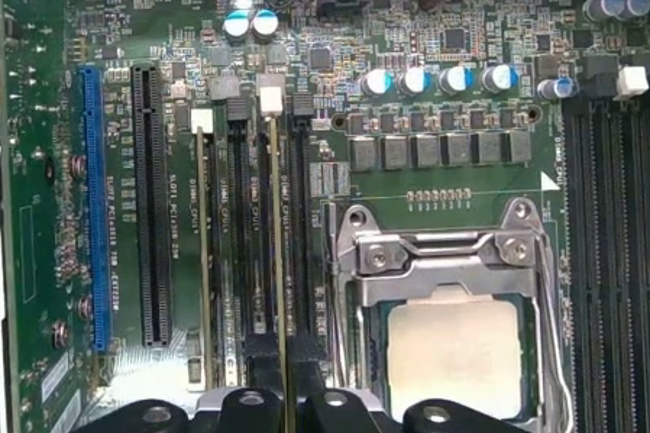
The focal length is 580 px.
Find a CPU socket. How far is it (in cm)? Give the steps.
Position in the image: (458, 348)
Opposite edges: (331, 327), (556, 321)
Apparent size = √((556 - 331)² + (327 - 321)²) = 225 px
True size ≈ 7.5 cm
Depth = focal length × true size / apparent size = 580 × 7.5 / 225 = 19.3 cm
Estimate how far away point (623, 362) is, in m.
0.191
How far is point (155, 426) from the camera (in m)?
0.101
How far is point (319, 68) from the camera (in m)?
0.191
